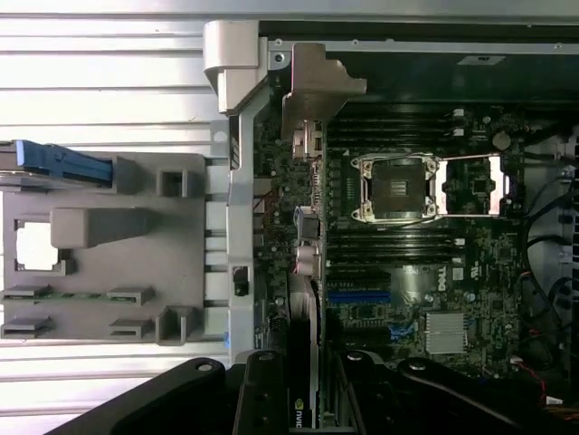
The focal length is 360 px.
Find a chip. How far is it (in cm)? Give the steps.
Position in the image: (34, 244)
Edge pixels: (37, 222), (37, 270)
Apparent size = 270 − 222 = 48 px
Physical size ≈ 5.1 cm
Distance = focal length × physical size ÷ apparent size = 360 × 5.1 ÷ 48 = 38.2 cm
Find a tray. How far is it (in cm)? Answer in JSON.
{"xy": [181, 235], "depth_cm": 39.1}
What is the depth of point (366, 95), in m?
0.36
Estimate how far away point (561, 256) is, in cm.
40.8
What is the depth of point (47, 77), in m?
0.39
